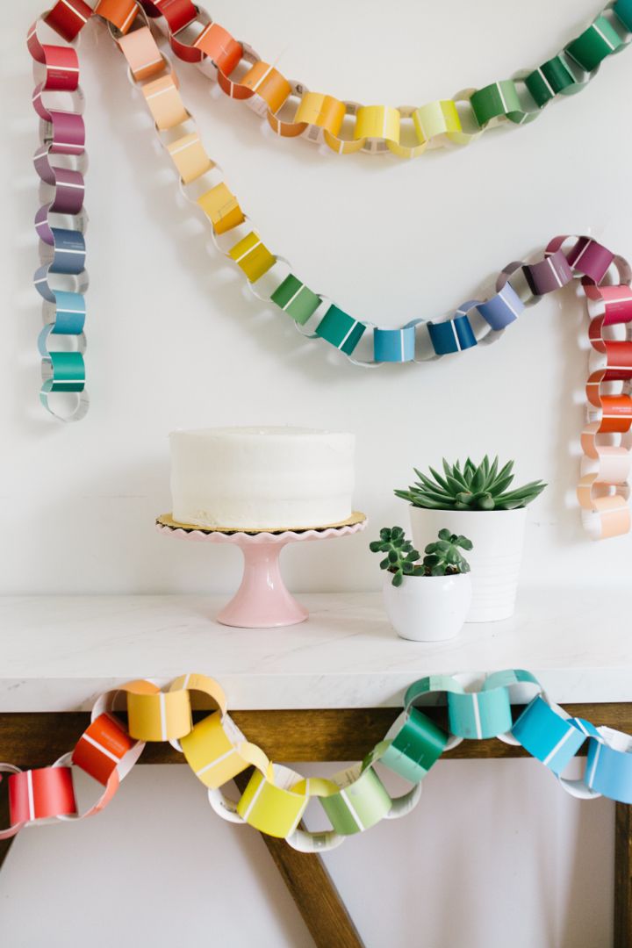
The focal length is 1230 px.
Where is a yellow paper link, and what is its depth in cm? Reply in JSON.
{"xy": [221, 750], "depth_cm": 126.0}
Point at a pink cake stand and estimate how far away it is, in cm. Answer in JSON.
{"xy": [262, 568], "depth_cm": 148.8}
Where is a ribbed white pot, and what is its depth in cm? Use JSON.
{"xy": [484, 554], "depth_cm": 147.0}
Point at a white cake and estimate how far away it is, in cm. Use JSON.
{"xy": [261, 477], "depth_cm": 139.4}
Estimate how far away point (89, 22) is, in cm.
160.6
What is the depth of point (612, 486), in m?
1.675
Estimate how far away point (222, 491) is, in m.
1.403
